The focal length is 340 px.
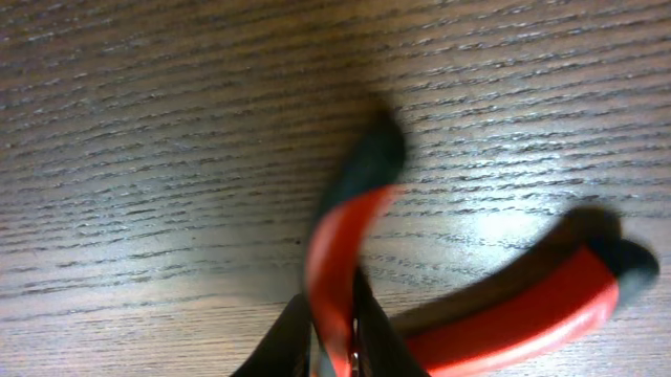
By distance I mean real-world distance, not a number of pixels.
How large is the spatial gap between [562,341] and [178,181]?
10.3 cm

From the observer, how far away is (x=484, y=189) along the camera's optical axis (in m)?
0.075

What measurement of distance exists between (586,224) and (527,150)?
0.026 metres

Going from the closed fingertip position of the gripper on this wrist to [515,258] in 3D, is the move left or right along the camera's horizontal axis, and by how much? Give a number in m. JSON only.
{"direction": "right", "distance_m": 0.046}

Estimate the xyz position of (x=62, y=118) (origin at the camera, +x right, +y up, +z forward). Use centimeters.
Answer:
(-5.8, 1.5, 7.2)

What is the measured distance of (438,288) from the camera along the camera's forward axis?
9.1 centimetres

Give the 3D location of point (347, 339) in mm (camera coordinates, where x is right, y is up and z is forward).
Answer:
(4, -40, 90)

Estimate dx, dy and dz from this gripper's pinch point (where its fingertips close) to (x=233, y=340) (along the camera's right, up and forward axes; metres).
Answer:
(-0.032, -0.015, 0.015)

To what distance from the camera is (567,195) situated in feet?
0.243

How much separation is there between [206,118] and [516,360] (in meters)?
0.100

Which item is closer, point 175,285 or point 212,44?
point 212,44

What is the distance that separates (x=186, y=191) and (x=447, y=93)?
6.1 centimetres

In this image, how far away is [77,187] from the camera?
8.2 cm

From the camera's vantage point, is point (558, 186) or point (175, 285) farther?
point (175, 285)

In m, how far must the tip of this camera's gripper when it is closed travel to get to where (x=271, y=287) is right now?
0.018

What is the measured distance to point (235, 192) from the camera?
7.9cm

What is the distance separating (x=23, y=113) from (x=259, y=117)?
0.052m

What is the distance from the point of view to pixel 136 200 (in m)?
0.083

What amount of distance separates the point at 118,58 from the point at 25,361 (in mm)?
131

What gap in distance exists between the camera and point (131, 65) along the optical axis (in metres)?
0.065

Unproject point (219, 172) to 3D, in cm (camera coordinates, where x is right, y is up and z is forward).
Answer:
(-2.6, 0.3, 7.7)

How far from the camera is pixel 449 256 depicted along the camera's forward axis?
3.35 inches

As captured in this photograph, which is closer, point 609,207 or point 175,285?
point 609,207

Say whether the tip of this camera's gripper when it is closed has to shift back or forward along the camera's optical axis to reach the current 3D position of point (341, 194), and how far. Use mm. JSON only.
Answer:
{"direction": "back", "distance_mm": 19}

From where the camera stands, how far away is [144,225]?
0.087 meters
